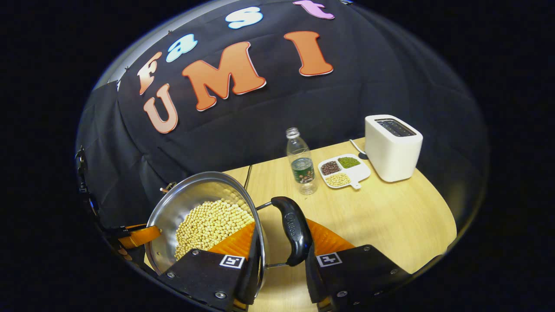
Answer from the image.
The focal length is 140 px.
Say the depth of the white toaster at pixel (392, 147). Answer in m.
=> 0.254
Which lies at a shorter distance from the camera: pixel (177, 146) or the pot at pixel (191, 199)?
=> pot at pixel (191, 199)
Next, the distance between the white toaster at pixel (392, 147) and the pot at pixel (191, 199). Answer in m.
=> 0.469
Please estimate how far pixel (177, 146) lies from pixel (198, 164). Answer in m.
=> 0.182
